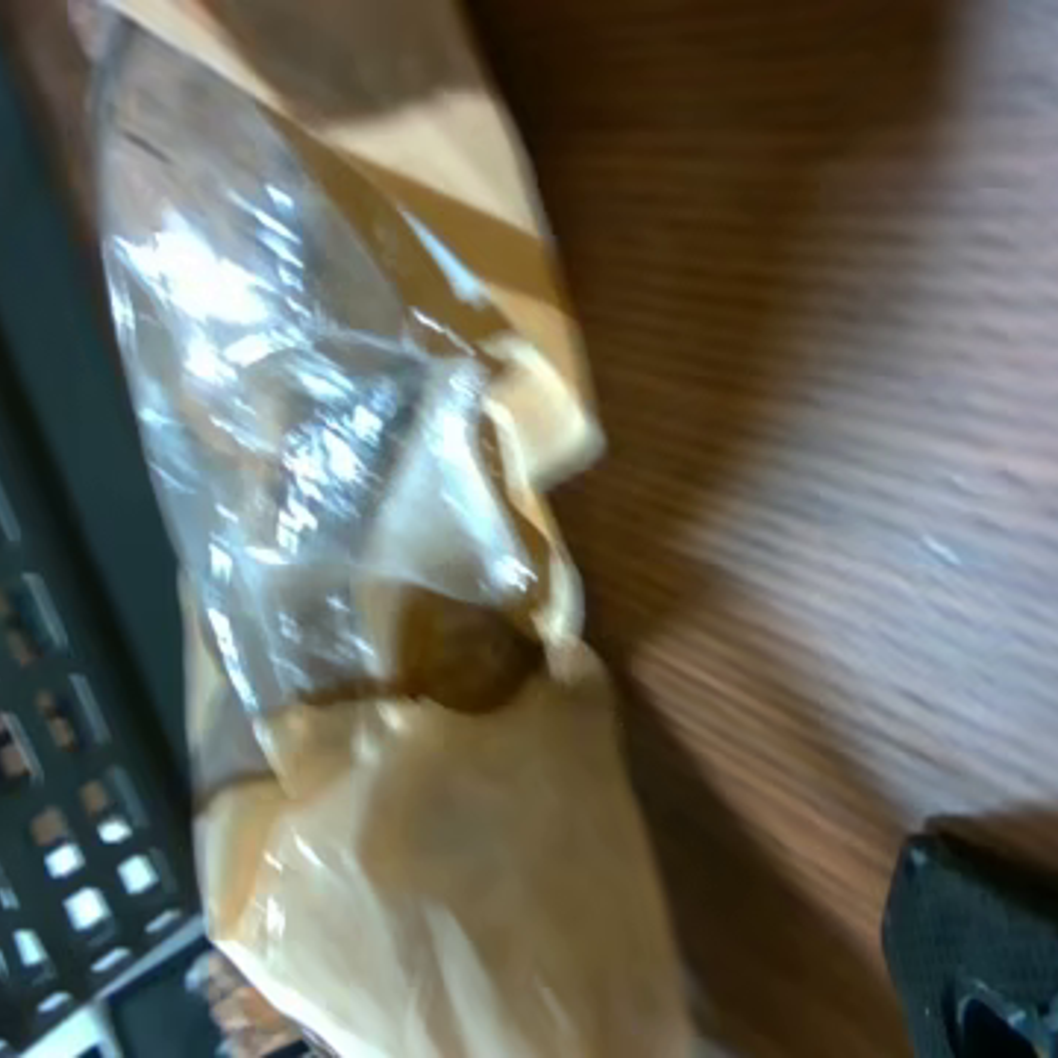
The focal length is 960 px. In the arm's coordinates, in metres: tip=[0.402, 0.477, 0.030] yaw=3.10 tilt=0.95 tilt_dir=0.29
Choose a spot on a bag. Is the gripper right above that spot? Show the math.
Bag: at (386, 589)
Where the gripper would land: (702, 693)
Offset right in the picture ~ -0.027 m
Offset up in the picture ~ 0.011 m
Picture right, in the arm's axes = (cos(yaw), sin(yaw)) = (cos(3.10), sin(3.10)) = (-0.999, 0.042)
Picture up, in the arm's axes = (-sin(yaw), cos(yaw)) = (-0.042, -0.999)
Move = offset right * picture right + offset up * picture up = -0.027 * (-0.999, 0.042) + 0.011 * (-0.042, -0.999) = (0.027, -0.012) m
Target = tip + move = (0.402, 0.477) + (0.027, -0.012) = (0.429, 0.465) m
Distance to move = sqrt(0.027**2 + (-0.012)**2) = 0.030 m
Lined up (within 0.02 m)? 0.030 >= 0.02, so no
